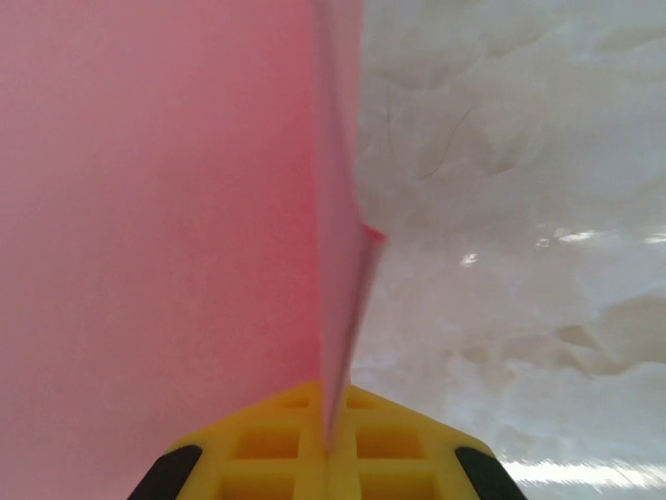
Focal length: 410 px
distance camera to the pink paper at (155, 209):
7.6 in
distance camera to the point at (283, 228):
7.3 in
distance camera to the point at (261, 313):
7.4 in
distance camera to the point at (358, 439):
2.8 in
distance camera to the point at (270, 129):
7.3 in
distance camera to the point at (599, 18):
5.7 in
